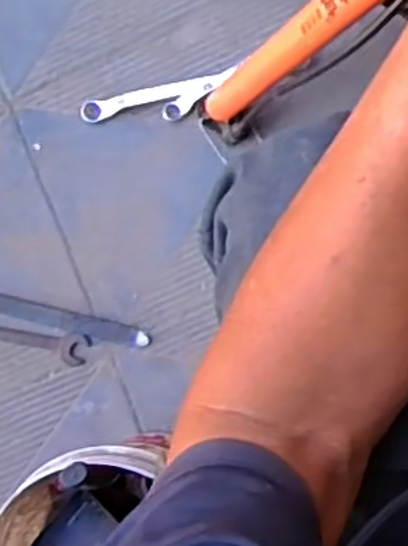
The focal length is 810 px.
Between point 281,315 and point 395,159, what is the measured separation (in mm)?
74

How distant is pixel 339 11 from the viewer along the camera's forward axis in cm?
58.1

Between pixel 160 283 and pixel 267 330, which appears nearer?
pixel 267 330

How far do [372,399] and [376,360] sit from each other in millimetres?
19

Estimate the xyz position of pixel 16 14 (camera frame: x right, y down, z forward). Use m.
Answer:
(-0.214, -0.297, 0.932)

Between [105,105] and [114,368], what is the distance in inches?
11.61

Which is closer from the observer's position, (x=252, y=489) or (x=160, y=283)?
(x=252, y=489)

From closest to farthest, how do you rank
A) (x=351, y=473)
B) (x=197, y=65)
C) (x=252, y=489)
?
(x=252, y=489) → (x=351, y=473) → (x=197, y=65)

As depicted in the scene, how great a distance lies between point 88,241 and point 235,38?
0.277 meters

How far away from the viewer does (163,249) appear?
91.5 cm

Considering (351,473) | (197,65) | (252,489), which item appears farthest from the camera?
(197,65)

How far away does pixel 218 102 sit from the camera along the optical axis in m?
0.812

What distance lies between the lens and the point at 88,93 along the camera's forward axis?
3.002 ft

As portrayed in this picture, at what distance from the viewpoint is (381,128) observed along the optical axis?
0.286 meters

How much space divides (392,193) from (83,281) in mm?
661

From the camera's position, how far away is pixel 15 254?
38.09 inches

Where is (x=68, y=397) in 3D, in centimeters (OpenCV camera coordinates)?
(-15.2, 13.9, 94.0)

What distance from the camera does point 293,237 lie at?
319mm

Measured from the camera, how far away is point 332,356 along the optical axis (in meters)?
0.312

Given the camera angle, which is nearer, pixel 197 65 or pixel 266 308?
pixel 266 308

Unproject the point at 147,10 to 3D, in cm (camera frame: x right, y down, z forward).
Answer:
(-6.3, -29.2, 89.4)

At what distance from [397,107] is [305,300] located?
80mm

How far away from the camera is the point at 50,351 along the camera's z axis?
0.951 metres
